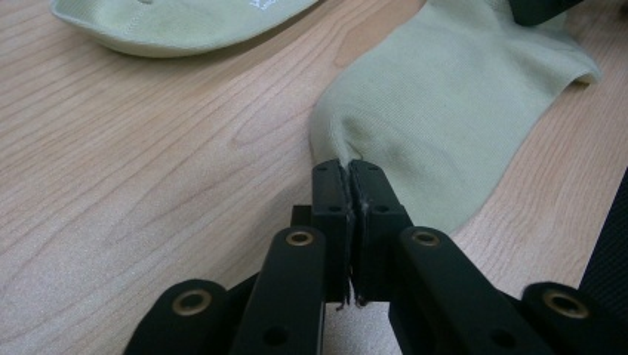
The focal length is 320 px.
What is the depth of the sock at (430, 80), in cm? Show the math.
Actual size ≈ 7.6 cm
Edges: (385, 40), (511, 154)
Apparent size = √((511 - 385)² + (154 - 40)²) = 170 px
Depth = focal length · actual size / apparent size = 320 · 7.6 / 170 = 14.3 cm
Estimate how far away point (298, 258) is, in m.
0.06
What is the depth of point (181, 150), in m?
0.11
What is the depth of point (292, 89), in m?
0.13
